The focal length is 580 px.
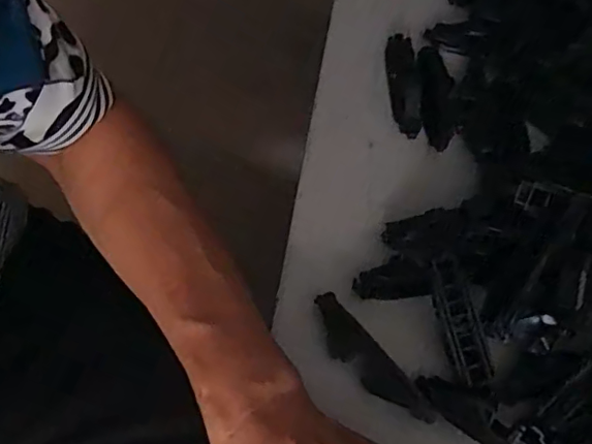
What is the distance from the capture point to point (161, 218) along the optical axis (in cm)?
29.3

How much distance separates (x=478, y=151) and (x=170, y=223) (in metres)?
0.20

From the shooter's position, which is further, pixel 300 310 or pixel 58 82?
pixel 300 310

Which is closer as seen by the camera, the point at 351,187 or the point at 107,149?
the point at 107,149

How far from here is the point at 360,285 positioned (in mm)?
318

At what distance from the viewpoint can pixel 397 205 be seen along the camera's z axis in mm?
347

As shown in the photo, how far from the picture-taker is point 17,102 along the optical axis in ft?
0.87

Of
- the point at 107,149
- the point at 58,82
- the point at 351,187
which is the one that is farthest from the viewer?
the point at 351,187

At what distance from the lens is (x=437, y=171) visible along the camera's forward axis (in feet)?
1.18

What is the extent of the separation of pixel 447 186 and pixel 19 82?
0.781ft

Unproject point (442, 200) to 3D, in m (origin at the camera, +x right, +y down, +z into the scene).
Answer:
(0.085, -0.012, 0.340)

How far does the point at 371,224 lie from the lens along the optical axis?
1.120ft

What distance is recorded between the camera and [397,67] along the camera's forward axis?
1.283 feet

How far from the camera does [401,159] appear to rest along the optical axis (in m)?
0.37

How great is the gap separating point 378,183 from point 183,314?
0.487 ft

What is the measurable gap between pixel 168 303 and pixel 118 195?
0.216 feet

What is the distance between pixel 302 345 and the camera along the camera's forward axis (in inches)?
12.08

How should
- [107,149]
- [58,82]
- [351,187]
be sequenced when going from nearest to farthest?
1. [58,82]
2. [107,149]
3. [351,187]

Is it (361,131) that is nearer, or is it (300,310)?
(300,310)

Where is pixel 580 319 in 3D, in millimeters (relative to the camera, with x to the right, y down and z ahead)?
(141, 49, 294)

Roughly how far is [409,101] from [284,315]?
0.17m

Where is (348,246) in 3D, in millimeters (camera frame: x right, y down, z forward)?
(30, 14, 334)

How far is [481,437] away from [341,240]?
125mm
